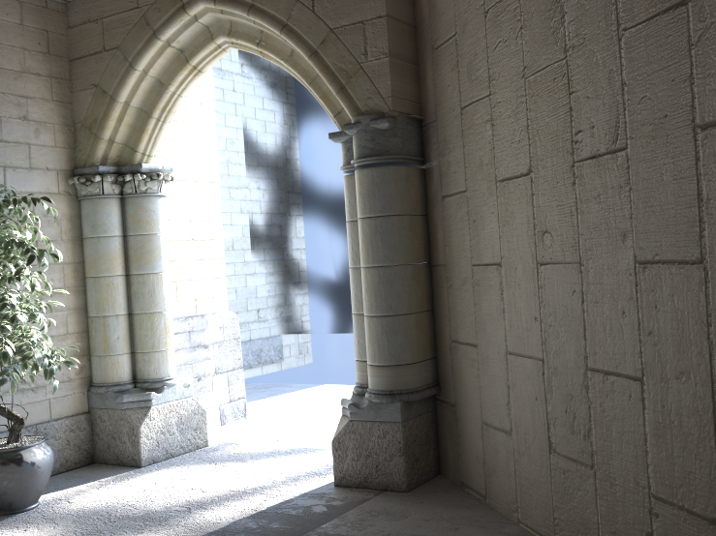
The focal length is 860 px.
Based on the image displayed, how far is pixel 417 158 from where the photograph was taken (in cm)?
411

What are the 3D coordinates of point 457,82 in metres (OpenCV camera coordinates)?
(0.43, -0.80, 3.73)

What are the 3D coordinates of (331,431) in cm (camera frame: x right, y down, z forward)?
(-17, 106, 556)

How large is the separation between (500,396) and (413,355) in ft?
2.03

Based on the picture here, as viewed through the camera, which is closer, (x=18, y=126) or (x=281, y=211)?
(x=18, y=126)

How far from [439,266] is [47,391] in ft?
7.67

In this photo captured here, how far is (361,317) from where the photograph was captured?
4.23 m

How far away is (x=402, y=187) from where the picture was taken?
13.1ft

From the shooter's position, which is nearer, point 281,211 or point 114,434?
point 114,434

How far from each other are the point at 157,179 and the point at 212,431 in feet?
5.97

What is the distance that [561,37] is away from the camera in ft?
9.30

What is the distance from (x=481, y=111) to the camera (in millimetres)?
3508

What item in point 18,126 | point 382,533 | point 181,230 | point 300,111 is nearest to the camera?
point 382,533

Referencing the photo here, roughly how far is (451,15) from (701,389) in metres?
2.13

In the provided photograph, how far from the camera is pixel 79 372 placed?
16.3 feet

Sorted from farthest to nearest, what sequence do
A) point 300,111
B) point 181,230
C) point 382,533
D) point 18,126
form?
point 300,111 → point 181,230 → point 18,126 → point 382,533

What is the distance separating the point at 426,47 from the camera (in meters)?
4.08

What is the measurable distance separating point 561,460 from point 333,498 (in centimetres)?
129

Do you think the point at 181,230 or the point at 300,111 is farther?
the point at 300,111

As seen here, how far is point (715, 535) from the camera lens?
2.23m

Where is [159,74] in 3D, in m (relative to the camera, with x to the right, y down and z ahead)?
(-1.13, -1.10, 4.86)

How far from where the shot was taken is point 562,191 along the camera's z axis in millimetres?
2893

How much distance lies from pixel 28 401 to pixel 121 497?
2.94 feet
